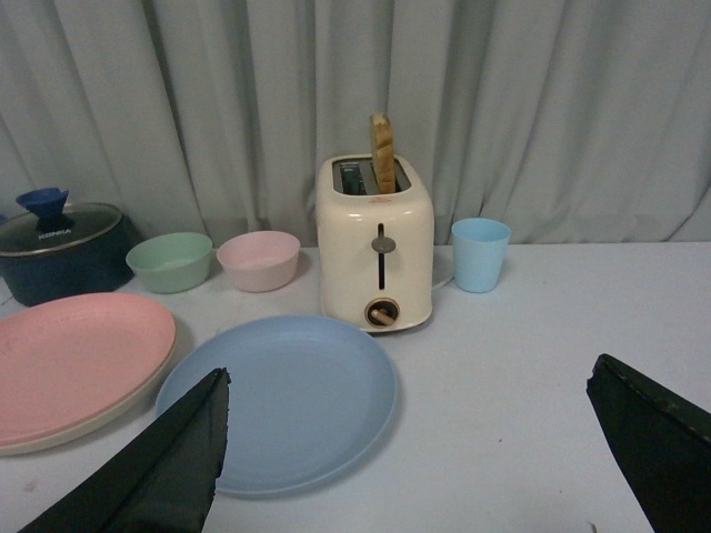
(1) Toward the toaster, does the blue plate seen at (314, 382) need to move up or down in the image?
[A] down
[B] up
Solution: B
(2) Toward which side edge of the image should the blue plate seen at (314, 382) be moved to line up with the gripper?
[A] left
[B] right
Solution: B
